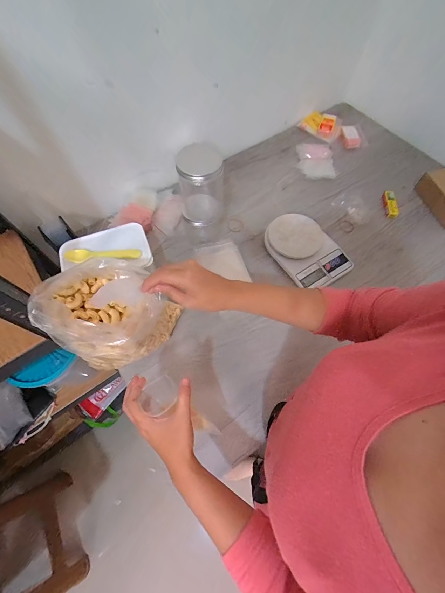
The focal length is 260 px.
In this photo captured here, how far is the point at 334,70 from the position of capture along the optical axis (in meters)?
0.674

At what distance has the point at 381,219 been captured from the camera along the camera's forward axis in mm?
743

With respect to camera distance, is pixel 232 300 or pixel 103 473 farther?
pixel 103 473

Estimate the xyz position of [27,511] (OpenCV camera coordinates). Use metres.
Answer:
(-0.769, 0.848, 1.038)

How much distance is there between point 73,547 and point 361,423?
1.410 m

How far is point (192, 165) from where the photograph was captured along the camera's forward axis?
53.5 centimetres

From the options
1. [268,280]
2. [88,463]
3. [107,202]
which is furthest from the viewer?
[88,463]

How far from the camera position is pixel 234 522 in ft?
1.028

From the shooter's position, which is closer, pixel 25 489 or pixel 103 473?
pixel 25 489

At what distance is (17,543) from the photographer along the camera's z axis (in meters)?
0.979

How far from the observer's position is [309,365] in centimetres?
55.3

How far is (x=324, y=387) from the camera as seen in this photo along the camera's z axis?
0.290 m

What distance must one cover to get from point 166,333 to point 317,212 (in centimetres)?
54.7

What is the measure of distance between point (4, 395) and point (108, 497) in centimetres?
80.0

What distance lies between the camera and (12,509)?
1014mm

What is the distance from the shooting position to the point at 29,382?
2.110 feet

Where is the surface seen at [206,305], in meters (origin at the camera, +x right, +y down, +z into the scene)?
(-0.021, 0.012, 0.359)

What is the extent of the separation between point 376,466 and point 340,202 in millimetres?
721

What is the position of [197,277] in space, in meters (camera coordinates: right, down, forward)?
(-0.033, -0.025, 0.348)

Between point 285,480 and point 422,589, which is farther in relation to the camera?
point 285,480

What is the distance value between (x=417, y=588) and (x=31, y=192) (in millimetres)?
835

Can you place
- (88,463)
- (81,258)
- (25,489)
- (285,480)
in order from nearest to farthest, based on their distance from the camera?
(285,480) → (81,258) → (25,489) → (88,463)

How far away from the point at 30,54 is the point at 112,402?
1.144 m
